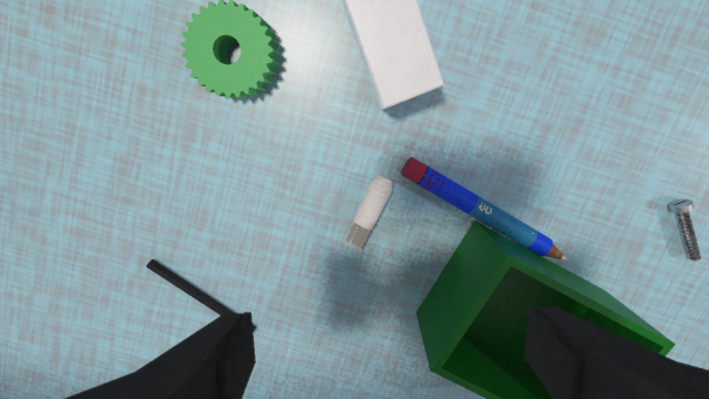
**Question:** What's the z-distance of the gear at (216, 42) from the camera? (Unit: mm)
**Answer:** 208 millimeters.

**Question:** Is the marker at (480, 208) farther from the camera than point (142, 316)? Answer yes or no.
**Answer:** No.

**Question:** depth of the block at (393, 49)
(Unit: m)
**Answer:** 0.181 meters.

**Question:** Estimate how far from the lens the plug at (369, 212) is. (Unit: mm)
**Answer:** 233 millimeters.

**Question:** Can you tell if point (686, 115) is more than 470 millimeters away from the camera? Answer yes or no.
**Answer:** No.

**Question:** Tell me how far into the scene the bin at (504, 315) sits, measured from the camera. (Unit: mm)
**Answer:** 258 millimeters.

